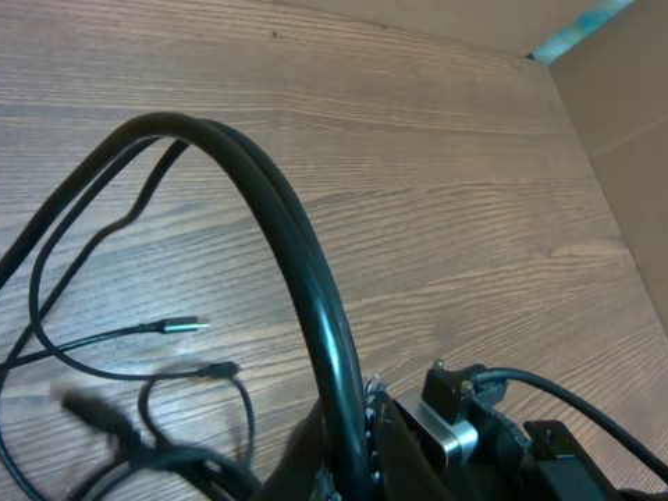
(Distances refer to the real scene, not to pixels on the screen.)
How far is the point at [16, 299] to the point at [66, 375]?
6.2 cm.
How far is the point at [210, 472] to the point at [301, 256]?
32.4 cm.
How far is the point at [13, 84] to the point at [540, 61]?
87.7 cm.
